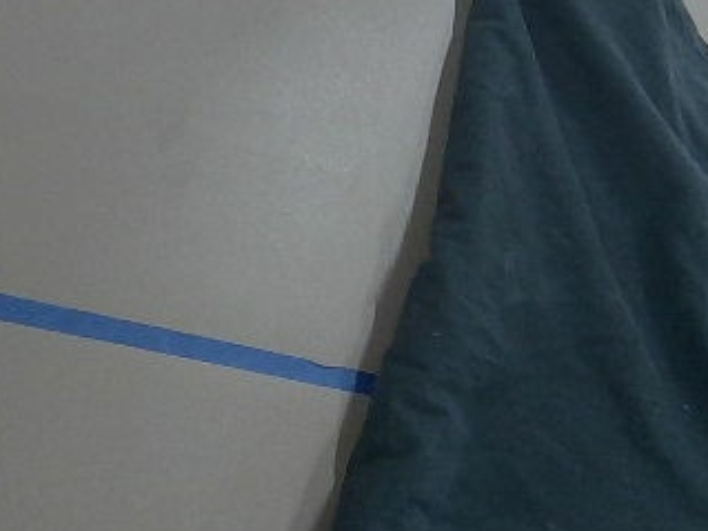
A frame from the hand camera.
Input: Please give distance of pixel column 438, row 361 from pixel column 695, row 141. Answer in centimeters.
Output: around 23.5 cm
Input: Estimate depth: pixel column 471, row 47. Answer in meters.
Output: around 0.512 m
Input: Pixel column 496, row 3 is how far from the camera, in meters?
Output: around 0.522 m
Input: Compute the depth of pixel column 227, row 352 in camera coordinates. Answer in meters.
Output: around 0.423 m
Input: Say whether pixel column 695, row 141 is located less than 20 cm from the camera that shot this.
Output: nope
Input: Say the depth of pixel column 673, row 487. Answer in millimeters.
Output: around 512 mm
